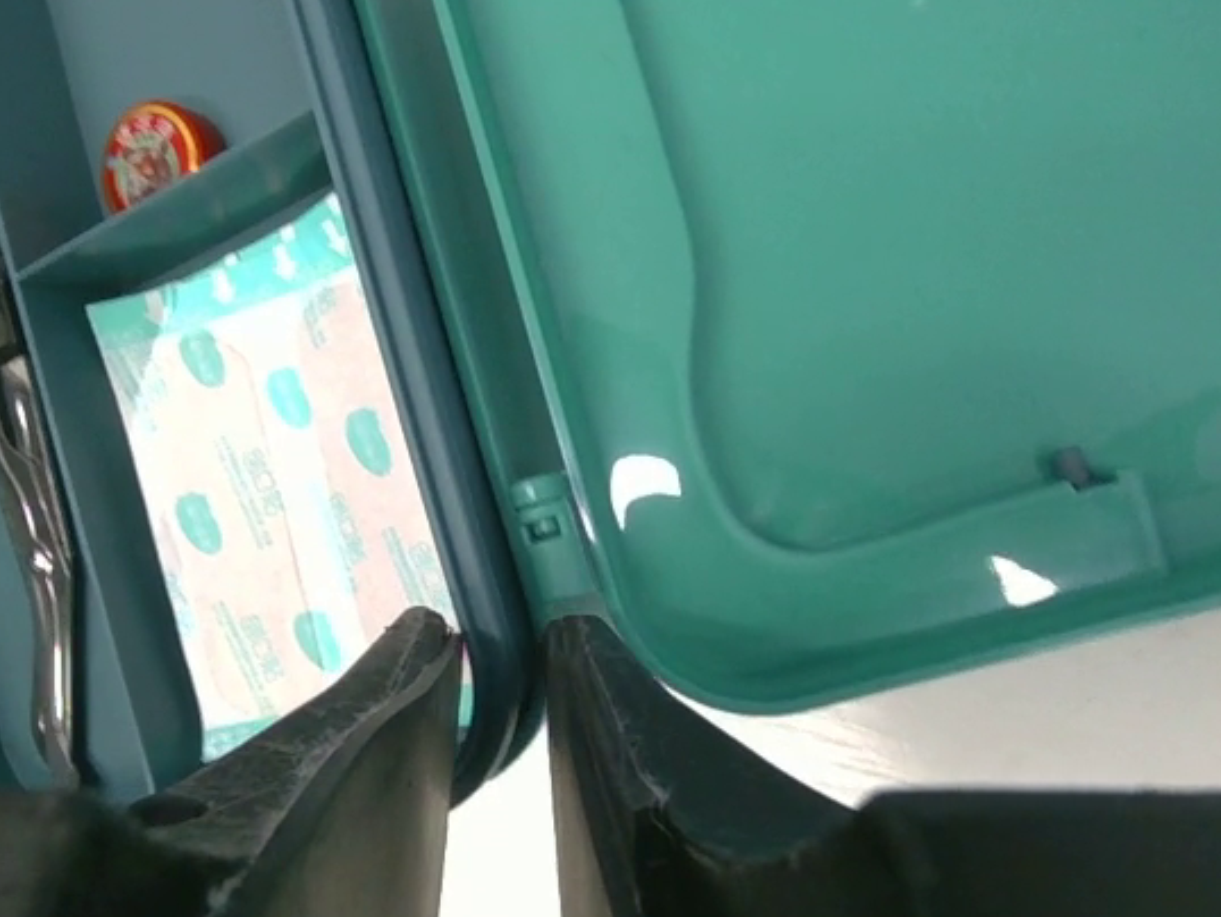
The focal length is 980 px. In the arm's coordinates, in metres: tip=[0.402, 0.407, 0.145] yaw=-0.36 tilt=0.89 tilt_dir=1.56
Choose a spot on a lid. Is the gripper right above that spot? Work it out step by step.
Lid: pixel (997, 253)
Where the gripper would land: (505, 630)
Error right in the image ≈ 0.069 m
Error up in the image ≈ 0.062 m
Image right, in the arm's axes = (cos(yaw), sin(yaw)) = (cos(-0.36), sin(-0.36)) = (0.936, -0.352)
Image up, in the arm's axes = (-sin(yaw), cos(yaw)) = (0.352, 0.936)
Move = error right * image right + error up * image up = 0.069 * (0.936, -0.352) + 0.062 * (0.352, 0.936) = (0.086, 0.034) m
Target = tip + move = (0.402, 0.407) + (0.086, 0.034) = (0.488, 0.441) m
Distance to move = sqrt(0.086^2 + 0.034^2) = 0.092 m
Lined up (within 0.02 m)? 0.092 >= 0.02, so no
